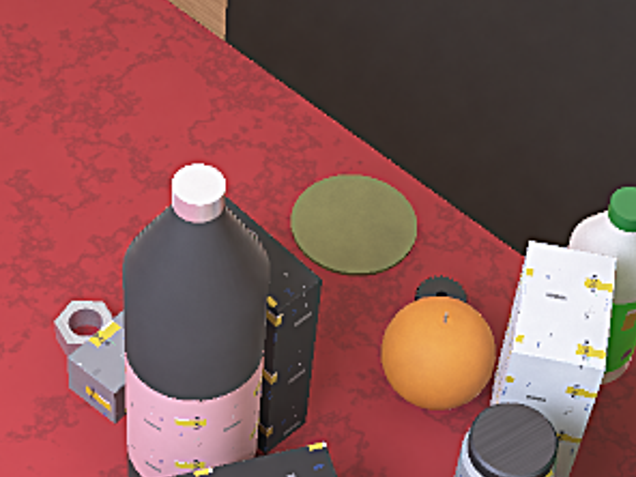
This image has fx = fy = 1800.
Input: Determine the distance from the bottle seen at (194, 334) to point (555, 69). Tell me briefly.
Output: roughly 2.6 ft
Input: Is point (555, 69) farther from the camera than the bottle seen at (194, 334)? Answer yes or no.
Output: Yes
Input: Could you estimate how far the box seen at (557, 342) is from the camera? Tell me briefly.
Output: Looks like 3.8 ft.
Input: So how far away from us is point (7, 177) in this picture? Tell me briefly.
Output: Looks like 4.7 ft.
Input: Next, the distance between point (630, 420) and the box seen at (557, 342). Tell me briefly.
Output: Roughly 0.6 ft.
Input: What depth does the camera see point (153, 366) at? Answer in a sentence.
Output: I'd estimate 3.6 ft.
Input: i need the depth for point (630, 420)
Tell me briefly.
Output: Close to 4.3 ft.
